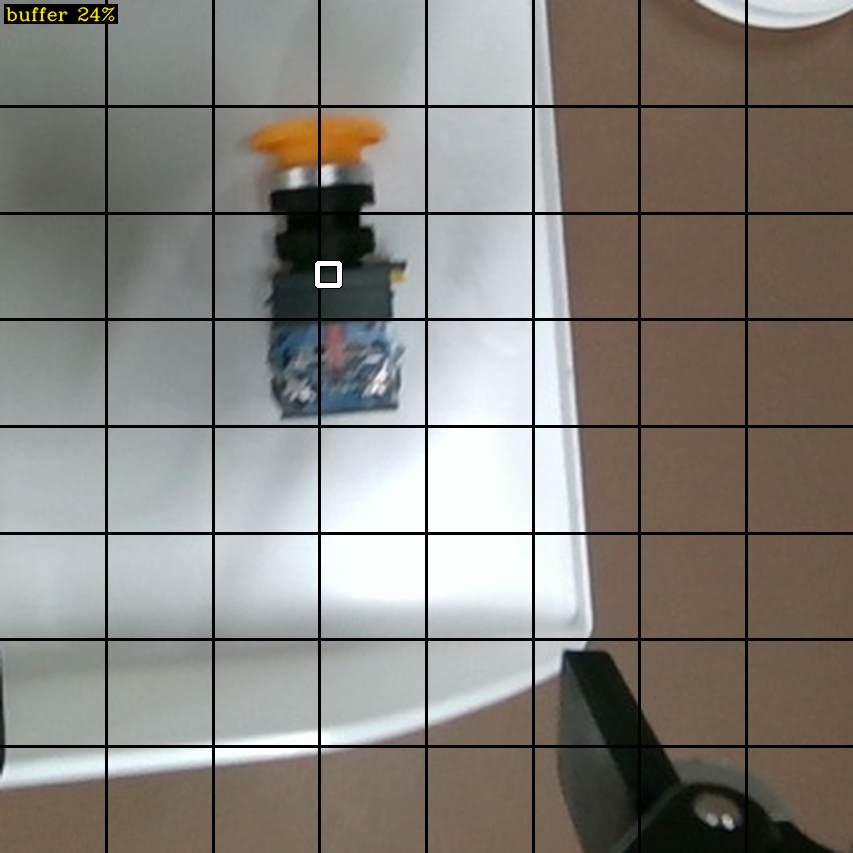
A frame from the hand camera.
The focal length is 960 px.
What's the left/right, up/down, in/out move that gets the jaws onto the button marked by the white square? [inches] 0.2 inches to the right, 2.5 inches up, 4.0 inches forward
